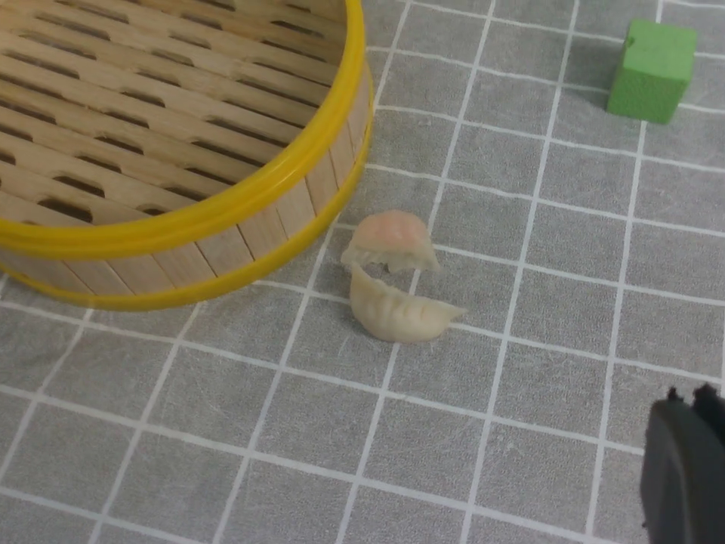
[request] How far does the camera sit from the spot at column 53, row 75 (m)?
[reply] 0.380 meters.
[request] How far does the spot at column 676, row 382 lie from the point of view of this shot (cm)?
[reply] 29.5 centimeters.
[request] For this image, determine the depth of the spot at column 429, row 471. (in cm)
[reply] 28.9 centimeters.
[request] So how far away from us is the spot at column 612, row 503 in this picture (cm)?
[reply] 27.4 centimeters.
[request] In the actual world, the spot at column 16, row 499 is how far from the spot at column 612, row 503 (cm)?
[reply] 25.0 centimeters.
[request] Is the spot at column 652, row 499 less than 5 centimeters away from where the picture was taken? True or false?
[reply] False.
